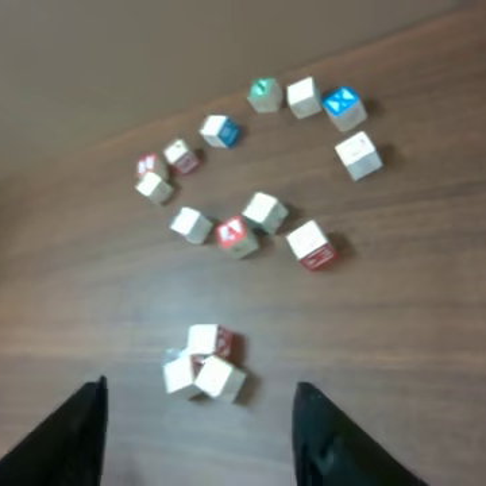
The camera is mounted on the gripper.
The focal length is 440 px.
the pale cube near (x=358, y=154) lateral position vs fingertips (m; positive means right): 0.149
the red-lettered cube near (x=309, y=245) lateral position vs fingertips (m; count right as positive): 0.099
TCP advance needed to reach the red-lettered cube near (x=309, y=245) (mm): 293
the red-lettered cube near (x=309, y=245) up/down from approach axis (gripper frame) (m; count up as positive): -0.098
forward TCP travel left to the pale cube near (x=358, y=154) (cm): 34.3
